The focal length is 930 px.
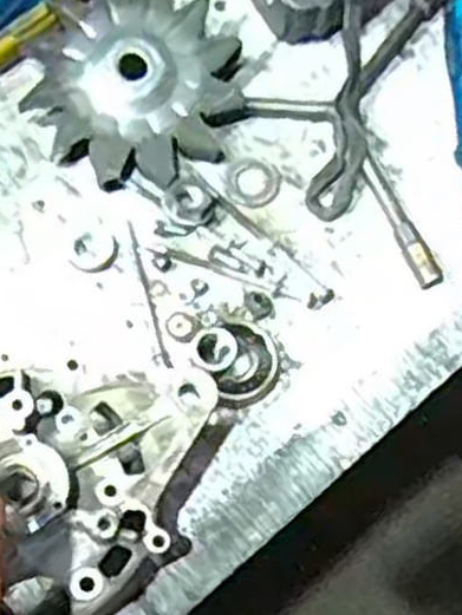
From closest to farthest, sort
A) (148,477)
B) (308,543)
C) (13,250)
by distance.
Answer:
(148,477), (13,250), (308,543)

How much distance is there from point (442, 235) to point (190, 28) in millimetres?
184

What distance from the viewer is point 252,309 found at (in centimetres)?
51.5

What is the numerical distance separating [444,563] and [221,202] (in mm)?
1012

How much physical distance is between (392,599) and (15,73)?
1062 millimetres

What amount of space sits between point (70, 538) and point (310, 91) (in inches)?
12.22

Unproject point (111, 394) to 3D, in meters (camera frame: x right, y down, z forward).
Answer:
(-0.056, 0.041, 0.430)

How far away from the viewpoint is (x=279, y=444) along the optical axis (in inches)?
19.43

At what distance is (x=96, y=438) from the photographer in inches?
16.51

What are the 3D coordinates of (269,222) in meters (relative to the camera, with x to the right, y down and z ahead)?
(0.021, -0.047, 0.543)

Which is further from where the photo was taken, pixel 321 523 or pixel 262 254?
pixel 321 523

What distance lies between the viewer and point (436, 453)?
140.9 centimetres

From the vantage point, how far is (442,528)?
1.396m

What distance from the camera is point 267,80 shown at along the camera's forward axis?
0.575 meters

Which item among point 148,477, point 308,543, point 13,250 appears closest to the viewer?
point 148,477

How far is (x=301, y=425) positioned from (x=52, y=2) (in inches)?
10.89

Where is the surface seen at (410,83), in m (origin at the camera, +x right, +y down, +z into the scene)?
(0.104, -0.129, 0.586)

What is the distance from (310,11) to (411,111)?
0.082 metres

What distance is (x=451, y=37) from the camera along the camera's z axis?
581 millimetres

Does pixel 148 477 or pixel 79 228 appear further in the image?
pixel 79 228

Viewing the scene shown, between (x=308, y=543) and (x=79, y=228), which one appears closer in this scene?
(x=79, y=228)

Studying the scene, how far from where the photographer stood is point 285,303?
0.520m

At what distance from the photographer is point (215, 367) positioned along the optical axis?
483 millimetres
